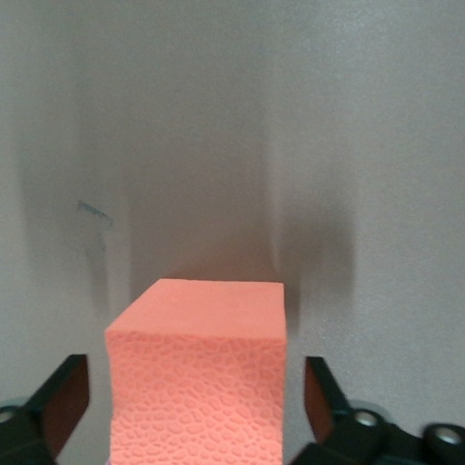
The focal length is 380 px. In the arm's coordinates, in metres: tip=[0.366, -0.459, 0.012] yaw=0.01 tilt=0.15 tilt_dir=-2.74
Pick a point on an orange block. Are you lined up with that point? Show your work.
Orange block: at (198, 378)
Where the gripper would land: (196, 378)
Error right in the image ≈ 0.009 m
Error up in the image ≈ 0.024 m
Image right, in the arm's axes = (cos(yaw), sin(yaw)) = (cos(0.01), sin(0.01)) = (1.000, 0.010)
Image up, in the arm's axes = (-sin(yaw), cos(yaw)) = (-0.010, 1.000)
Move = error right * image right + error up * image up = 0.009 * (1.000, 0.010) + 0.024 * (-0.010, 1.000) = (0.009, 0.024) m
Target = tip + move = (0.366, -0.459) + (0.009, 0.024) = (0.375, -0.435) m
Length of the move = sqrt(0.009^2 + 0.024^2) = 0.026 m
Lined up (within 0.02 m)? 0.026 >= 0.02, so no
